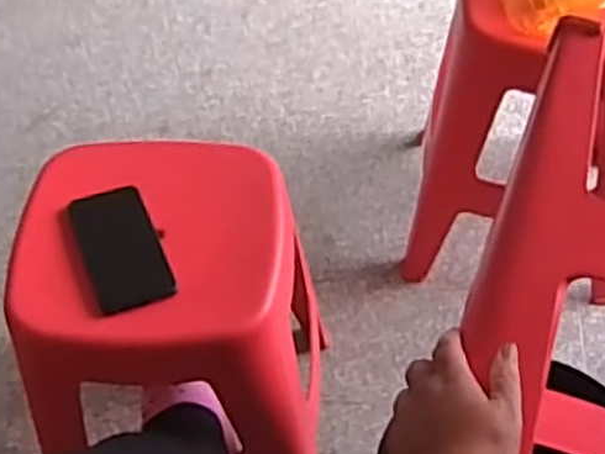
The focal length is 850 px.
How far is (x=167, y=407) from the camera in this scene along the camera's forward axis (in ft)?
3.23

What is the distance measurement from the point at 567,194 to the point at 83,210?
0.53 m

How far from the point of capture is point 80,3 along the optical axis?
6.291 feet

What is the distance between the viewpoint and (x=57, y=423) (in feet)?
3.12

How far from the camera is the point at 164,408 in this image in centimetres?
98.5

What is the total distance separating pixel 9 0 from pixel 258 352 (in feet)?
4.36

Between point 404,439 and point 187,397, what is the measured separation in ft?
1.47

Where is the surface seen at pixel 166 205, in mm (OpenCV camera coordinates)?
(-147, -21, 958)

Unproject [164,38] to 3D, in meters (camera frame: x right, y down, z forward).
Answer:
(-0.279, -0.382, 1.848)

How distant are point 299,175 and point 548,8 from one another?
0.64m

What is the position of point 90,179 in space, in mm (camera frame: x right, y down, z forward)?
(-234, -50, 990)

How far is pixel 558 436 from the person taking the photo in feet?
2.88

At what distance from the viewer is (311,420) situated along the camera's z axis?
1.06 meters

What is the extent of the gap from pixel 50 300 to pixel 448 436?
1.590 ft

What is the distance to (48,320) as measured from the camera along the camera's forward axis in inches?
33.81

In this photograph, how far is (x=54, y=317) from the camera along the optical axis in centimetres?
86.0

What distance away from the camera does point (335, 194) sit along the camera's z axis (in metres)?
1.59
